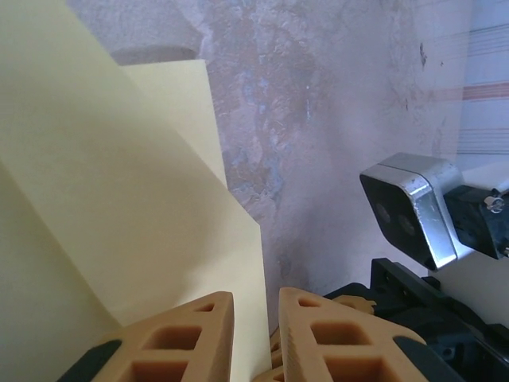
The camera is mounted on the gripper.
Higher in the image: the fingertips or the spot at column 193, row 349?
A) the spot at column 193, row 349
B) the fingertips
B
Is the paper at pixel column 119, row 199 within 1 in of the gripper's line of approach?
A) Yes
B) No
B
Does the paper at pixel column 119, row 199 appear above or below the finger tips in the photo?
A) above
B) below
A
